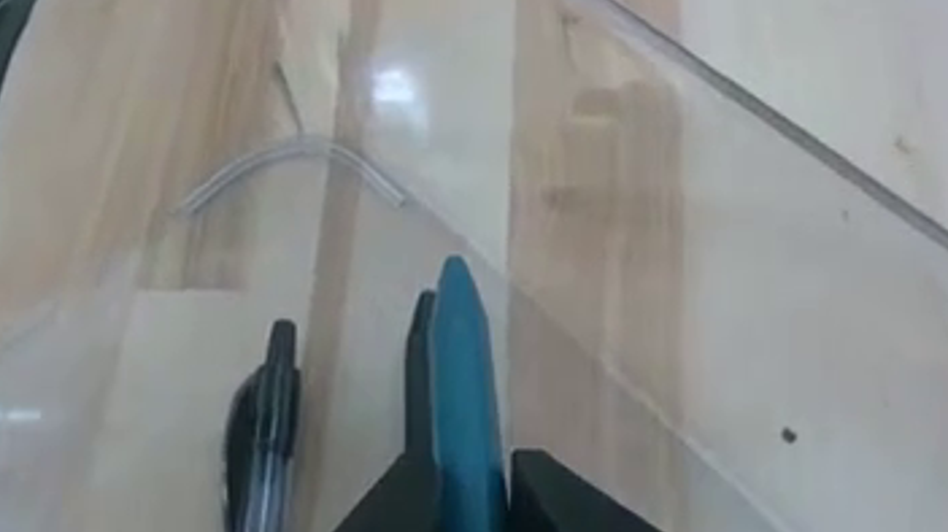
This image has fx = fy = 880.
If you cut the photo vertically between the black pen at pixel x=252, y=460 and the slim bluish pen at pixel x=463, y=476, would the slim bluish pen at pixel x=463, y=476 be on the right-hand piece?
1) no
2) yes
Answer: 2
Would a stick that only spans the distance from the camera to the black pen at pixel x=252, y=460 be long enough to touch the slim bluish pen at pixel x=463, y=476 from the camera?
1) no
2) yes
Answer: 2
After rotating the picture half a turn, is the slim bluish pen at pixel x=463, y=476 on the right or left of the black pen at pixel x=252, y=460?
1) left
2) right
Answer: 1
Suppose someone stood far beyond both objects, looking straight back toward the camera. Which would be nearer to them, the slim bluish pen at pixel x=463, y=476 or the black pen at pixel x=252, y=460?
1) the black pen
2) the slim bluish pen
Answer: 1
